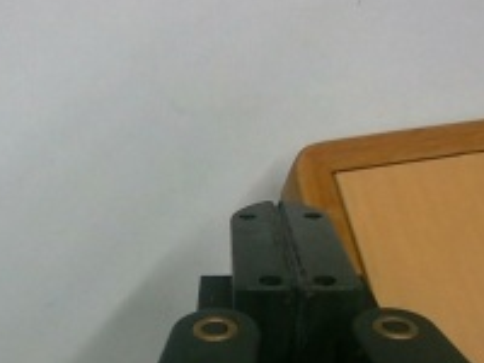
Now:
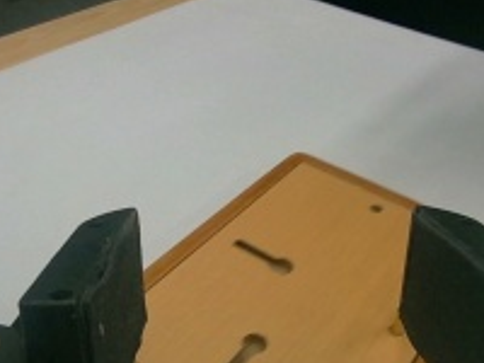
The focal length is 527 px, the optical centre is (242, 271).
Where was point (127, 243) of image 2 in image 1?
on the gripper
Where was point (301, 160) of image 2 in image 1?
out of view
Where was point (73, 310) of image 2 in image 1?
on the gripper
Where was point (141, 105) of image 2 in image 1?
out of view
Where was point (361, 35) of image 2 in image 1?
out of view
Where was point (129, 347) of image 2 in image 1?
on the gripper
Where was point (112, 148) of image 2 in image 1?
out of view
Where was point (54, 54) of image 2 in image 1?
out of view
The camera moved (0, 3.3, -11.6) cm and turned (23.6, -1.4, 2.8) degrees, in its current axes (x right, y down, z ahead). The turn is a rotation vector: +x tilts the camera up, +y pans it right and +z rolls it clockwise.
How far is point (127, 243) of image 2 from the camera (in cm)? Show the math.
Match in image 1: it moves with the camera, so can't triangulate
Depth by eye ≈ 9.5 cm
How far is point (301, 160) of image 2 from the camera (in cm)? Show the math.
Match in image 1: out of view, so can't triangulate
Depth by eye ≈ 30.4 cm
